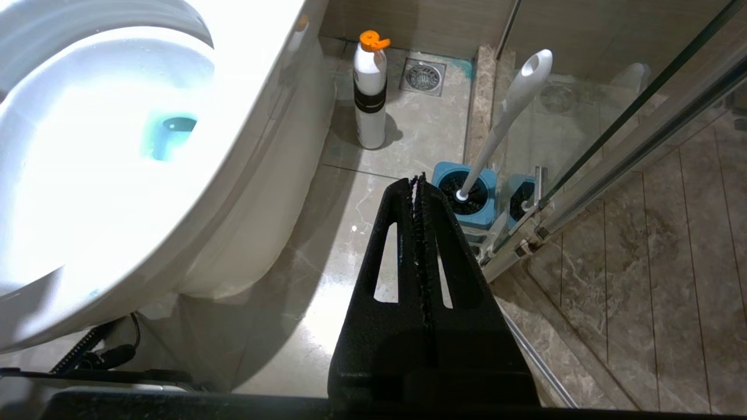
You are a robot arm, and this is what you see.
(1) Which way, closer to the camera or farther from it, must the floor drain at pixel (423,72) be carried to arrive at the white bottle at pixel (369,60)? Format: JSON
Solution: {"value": "closer"}
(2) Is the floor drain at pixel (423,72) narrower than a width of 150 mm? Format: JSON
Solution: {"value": true}
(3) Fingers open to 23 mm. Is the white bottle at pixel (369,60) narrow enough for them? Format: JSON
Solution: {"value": false}
